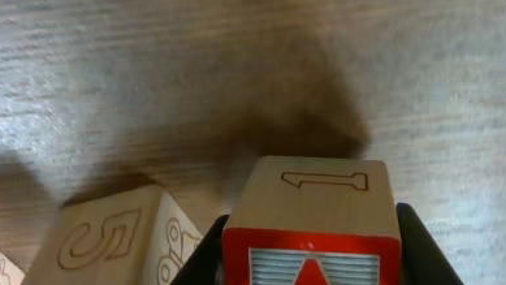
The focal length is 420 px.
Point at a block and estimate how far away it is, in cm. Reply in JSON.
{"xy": [311, 230], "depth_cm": 7.2}
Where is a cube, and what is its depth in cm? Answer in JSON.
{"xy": [124, 238], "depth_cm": 9.4}
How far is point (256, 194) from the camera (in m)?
0.082
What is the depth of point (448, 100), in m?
0.094
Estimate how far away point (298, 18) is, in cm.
8.0
